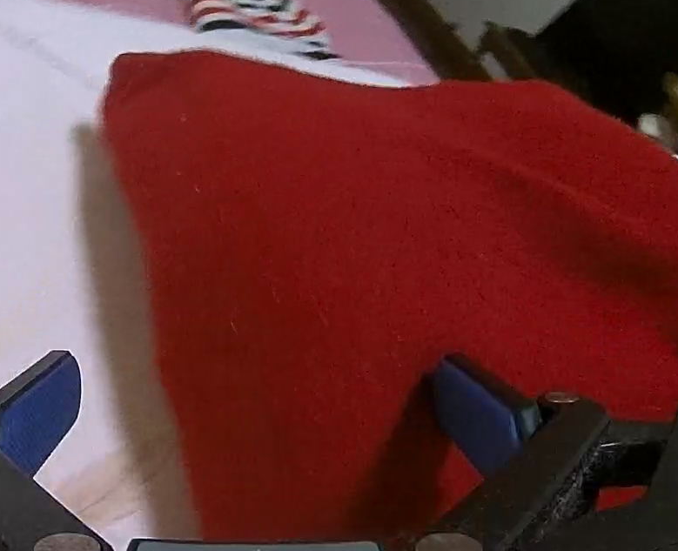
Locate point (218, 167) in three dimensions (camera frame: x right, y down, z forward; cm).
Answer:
(-3.2, -2.9, 17.0)

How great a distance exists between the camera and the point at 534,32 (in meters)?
2.583

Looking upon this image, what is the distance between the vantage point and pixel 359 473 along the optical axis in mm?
133

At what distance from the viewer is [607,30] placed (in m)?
2.119

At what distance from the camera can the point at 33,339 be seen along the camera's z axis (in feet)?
0.627

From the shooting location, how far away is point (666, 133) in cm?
190.3

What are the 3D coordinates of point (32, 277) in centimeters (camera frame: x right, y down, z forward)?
(-10.3, 0.2, 20.5)

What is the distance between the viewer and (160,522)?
17.5cm

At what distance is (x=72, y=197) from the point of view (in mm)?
235

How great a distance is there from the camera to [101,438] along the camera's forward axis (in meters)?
0.183

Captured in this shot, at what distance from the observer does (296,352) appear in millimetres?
142

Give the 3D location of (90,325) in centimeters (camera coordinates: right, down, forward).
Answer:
(-8.1, 1.8, 20.5)

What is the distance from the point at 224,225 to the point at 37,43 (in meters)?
0.202

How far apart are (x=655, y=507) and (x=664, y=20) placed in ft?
7.801
